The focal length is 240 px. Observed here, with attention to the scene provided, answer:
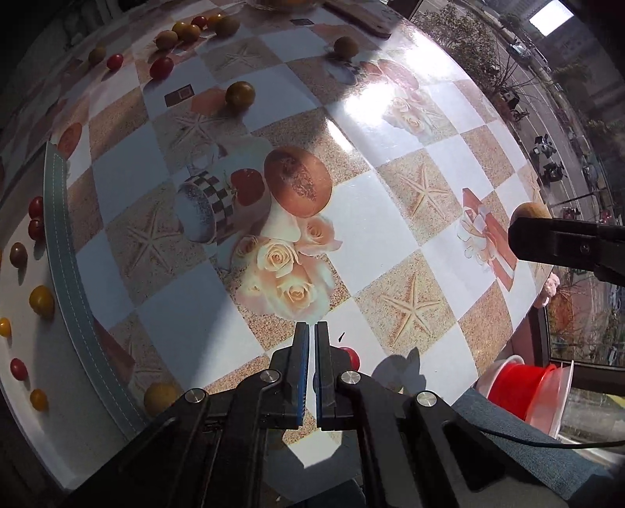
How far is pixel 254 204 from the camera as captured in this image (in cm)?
14.4

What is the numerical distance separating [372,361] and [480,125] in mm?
274

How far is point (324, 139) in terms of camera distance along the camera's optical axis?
157mm

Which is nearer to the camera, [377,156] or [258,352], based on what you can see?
[258,352]

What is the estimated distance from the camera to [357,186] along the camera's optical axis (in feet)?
0.518

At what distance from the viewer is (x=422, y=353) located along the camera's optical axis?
0.154 metres

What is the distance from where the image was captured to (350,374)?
3.11 inches

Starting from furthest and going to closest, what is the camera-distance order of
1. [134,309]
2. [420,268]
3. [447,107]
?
[447,107] > [420,268] > [134,309]

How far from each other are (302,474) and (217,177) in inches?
8.65

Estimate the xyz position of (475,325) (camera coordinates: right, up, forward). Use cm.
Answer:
(13.3, -4.9, 16.3)

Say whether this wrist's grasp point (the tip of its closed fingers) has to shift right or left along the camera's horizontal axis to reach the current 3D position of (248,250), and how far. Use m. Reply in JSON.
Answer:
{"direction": "left", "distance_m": 0.039}

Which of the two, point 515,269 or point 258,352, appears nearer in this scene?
point 258,352

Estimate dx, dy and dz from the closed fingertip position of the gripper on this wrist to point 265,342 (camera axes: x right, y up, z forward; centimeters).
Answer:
(-3.0, -1.1, 0.8)

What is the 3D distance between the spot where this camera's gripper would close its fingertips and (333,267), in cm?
4.1

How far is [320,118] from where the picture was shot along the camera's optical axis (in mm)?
159

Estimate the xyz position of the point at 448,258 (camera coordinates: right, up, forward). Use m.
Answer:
(0.103, 0.006, 0.166)

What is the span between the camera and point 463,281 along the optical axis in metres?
0.167

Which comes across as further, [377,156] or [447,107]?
[447,107]

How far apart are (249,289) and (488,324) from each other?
0.195 meters

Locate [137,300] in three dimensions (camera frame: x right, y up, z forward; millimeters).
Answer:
(-115, -22, 125)

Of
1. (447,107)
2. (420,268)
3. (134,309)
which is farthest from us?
(447,107)

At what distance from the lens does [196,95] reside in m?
0.143

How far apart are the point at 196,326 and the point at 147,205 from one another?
88 mm

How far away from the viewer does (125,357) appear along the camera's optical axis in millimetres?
119

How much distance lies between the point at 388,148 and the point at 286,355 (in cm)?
16.3

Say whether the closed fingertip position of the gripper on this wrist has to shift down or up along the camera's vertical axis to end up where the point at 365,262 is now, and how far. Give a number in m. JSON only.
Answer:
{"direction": "up", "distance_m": 0.038}

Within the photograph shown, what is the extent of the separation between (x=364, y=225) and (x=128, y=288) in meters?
0.165
